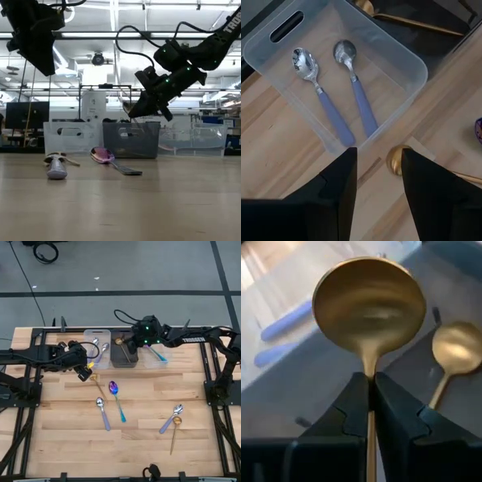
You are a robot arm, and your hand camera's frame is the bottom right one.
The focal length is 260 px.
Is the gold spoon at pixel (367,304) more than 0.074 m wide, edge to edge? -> no
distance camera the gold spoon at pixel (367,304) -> I'd estimate 0.106 m.
